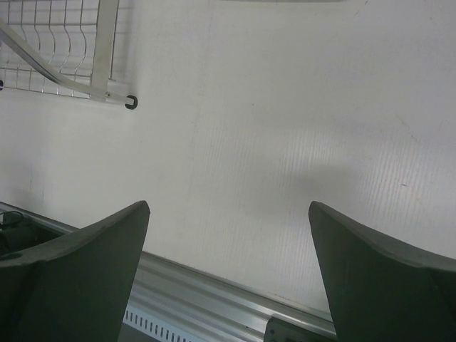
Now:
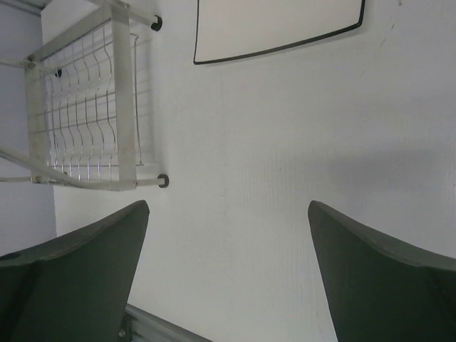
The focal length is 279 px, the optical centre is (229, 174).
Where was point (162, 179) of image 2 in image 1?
[132, 100]
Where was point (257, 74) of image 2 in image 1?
[247, 16]
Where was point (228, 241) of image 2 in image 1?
[191, 165]
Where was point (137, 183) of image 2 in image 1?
[109, 94]
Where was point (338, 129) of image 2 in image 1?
[308, 77]
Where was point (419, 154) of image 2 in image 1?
[362, 106]
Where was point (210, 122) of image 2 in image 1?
[193, 53]
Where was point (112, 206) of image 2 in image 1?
[62, 124]
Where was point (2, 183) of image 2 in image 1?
out of view
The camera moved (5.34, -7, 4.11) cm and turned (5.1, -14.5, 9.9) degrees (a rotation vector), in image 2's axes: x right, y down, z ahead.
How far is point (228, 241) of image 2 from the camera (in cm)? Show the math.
Match in image 1: (191, 165)
Lens distortion: small
Without the rotation = (191, 165) rotated by (-5.1, 14.5, -9.9) degrees = (263, 190)
Disparity in y = 190 - 241 = -51 px
Pixels from centre = 190 - 174 = 16 px
Depth = (focal length * move down - pixels from centre * move ahead) / disparity = (279 * (-7) - 16 * 4.11) / (-51) = (-1953 - 65.76) / (-51) = -2018.76 / (-51) = 39.6 cm
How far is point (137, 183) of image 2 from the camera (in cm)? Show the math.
Match in image 1: (109, 94)
Lens distortion: small
Without the rotation = (109, 94) rotated by (-5.1, 14.5, -9.9) degrees = (178, 139)
Disparity in y = 139 - 183 = -44 px
Pixels from centre = 139 - 174 = -35 px
Depth = (focal length * move down - pixels from centre * move ahead) / disparity = (279 * (-7) - (-35) * 4.11) / (-44) = (-1953 - (-143.85)) / (-44) = -1809.15 / (-44) = 41.1 cm
